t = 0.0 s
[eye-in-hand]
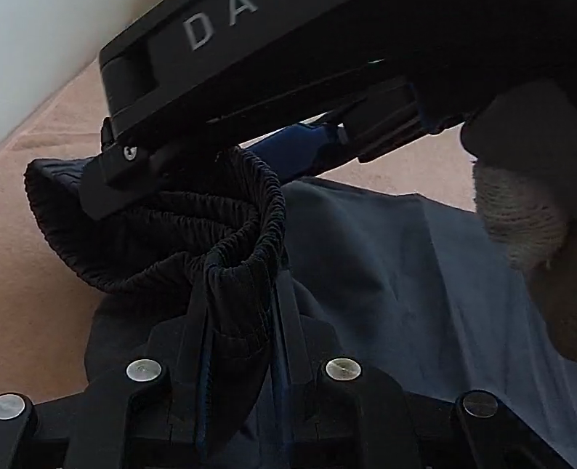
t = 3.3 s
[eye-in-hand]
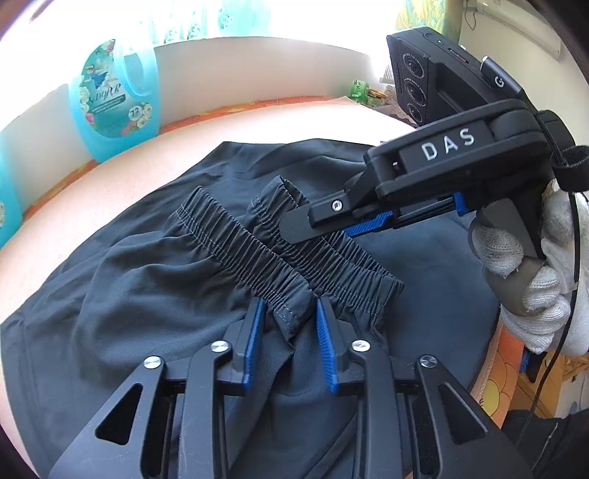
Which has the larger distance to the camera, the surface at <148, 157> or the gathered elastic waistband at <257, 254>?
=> surface at <148, 157>
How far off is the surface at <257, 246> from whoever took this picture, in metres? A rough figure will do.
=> 0.13
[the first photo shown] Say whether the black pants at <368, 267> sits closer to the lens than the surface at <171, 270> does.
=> No.
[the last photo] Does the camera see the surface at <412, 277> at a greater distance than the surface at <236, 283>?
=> Yes.
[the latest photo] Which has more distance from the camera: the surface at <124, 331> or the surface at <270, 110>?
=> surface at <270, 110>
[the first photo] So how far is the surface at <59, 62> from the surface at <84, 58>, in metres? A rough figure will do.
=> 0.04
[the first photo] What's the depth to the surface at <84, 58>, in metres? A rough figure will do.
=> 0.31
